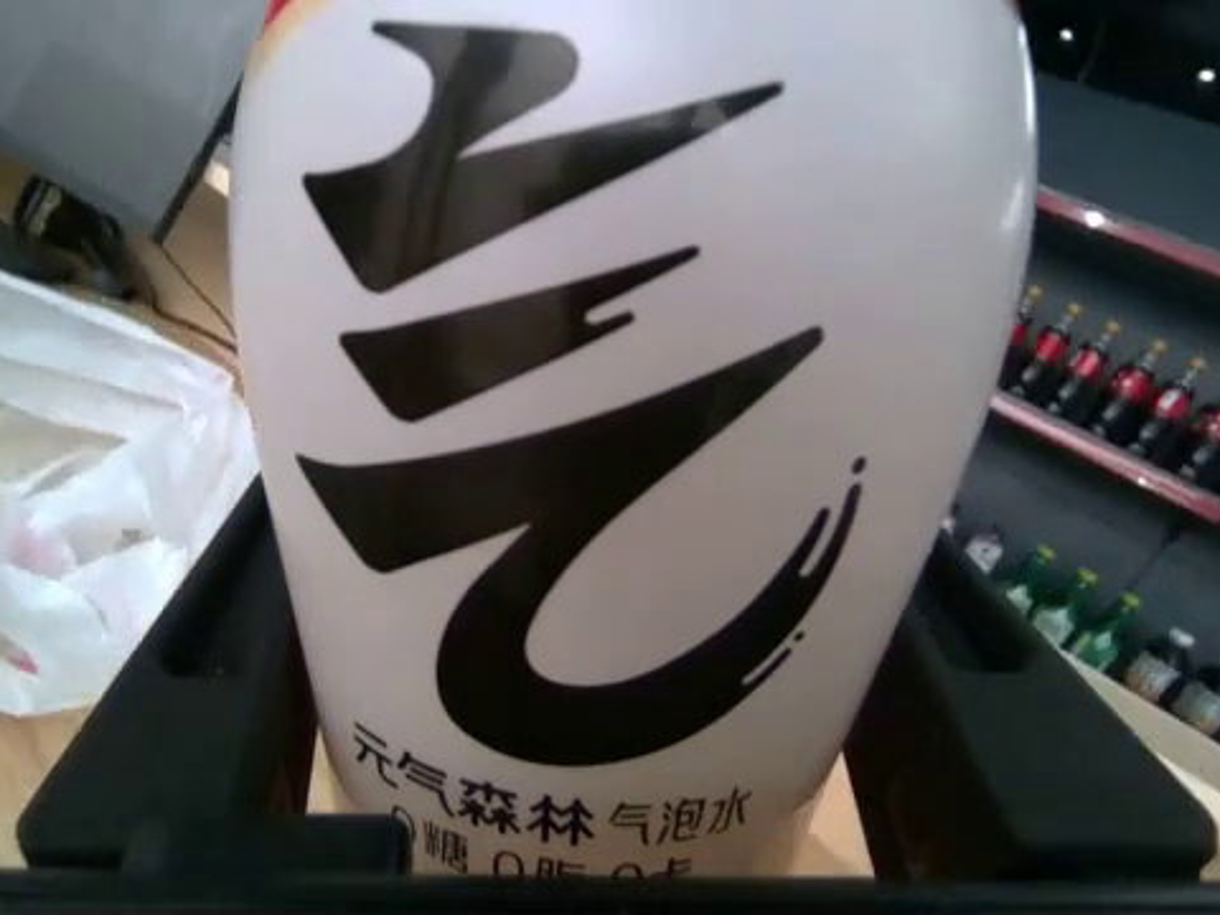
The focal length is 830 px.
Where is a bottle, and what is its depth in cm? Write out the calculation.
Pixel: (1076, 397)
Endpoints: (1066, 417), (1112, 321)
Apparent size = √((1112 − 1066)² + (417 − 321)²) = 106 px
True size ≈ 22.6 cm
Distance = focal length × true size / apparent size = 830 × 22.6 / 106 = 177.0 cm
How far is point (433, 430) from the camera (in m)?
0.063
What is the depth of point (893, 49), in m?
0.055
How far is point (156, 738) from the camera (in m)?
0.071
